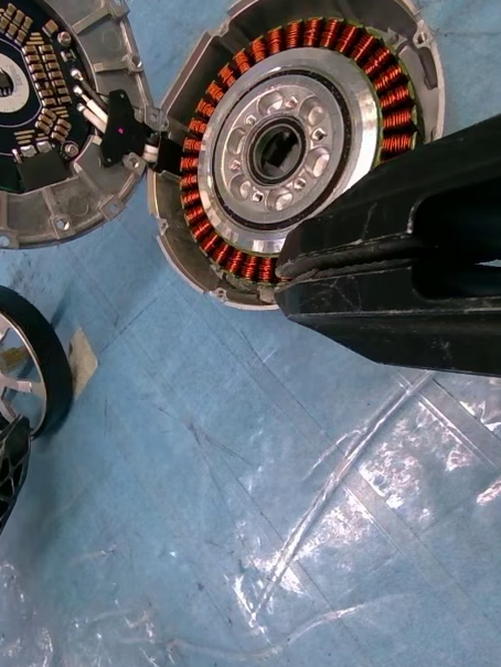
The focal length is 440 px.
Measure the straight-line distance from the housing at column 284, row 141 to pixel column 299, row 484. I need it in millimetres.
117
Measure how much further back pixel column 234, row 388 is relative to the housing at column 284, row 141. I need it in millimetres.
38
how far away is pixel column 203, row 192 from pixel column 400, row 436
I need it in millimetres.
103
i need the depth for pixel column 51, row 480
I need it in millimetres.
236
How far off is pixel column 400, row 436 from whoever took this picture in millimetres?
140
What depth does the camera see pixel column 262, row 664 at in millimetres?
165
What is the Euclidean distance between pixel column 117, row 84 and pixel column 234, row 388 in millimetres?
115
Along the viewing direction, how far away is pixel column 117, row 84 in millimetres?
143
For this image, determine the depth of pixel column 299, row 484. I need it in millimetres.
158
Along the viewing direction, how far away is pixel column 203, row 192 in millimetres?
147
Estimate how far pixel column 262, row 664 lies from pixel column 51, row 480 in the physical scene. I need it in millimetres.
141
